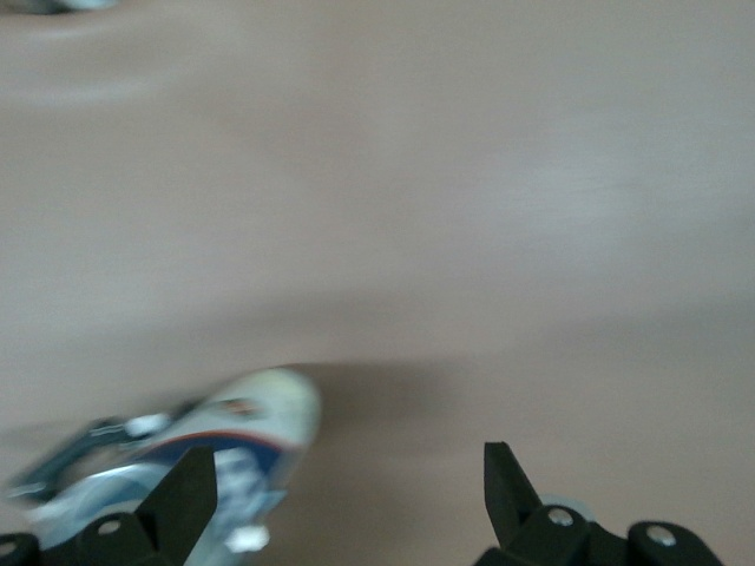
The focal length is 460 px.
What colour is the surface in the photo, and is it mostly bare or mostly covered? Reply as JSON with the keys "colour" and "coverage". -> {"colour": "beige-grey", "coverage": "mostly bare"}
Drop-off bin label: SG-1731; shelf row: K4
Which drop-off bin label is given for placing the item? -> The drop-off bin label is SG-1731.
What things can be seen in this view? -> Two black gripper fingers, a blurry white and blue printed item with a dark object beside it, and a bit of something cut off at the top left corner.
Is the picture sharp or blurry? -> Blurry
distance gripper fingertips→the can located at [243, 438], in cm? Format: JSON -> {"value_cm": 12.9}
